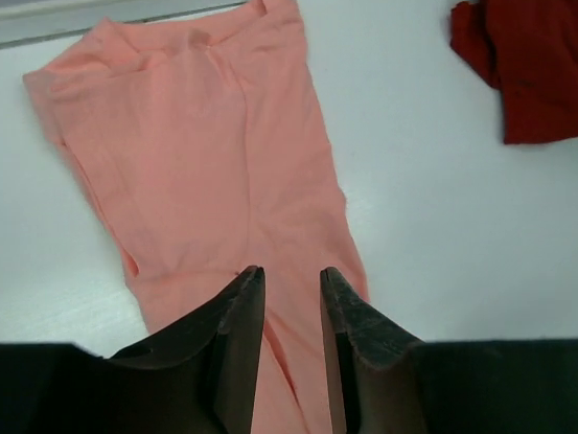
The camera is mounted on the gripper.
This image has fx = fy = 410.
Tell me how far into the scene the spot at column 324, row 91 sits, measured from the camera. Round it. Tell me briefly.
That's 0.43 metres.
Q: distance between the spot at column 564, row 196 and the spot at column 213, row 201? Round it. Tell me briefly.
I'd say 0.42 metres.
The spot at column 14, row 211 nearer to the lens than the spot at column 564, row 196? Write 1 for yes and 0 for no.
1
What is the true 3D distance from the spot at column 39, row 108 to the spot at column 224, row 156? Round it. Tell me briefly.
Roughly 0.16 metres in a straight line.
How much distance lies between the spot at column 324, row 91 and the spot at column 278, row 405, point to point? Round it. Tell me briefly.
Straight line: 0.31 metres.
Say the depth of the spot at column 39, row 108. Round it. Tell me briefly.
Approximately 0.36 metres.
